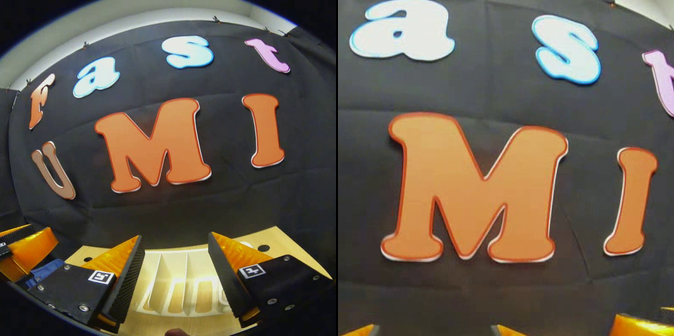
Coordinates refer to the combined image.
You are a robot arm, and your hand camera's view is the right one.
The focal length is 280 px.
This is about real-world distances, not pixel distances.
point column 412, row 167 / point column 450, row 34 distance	34.1 cm
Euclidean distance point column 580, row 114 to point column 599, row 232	30.4 cm
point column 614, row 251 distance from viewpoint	60.4 cm
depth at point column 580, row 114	61.2 cm
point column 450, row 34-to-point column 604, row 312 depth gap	8.5 cm
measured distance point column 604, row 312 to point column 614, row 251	20.1 cm
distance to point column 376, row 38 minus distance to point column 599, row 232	-13.7 cm
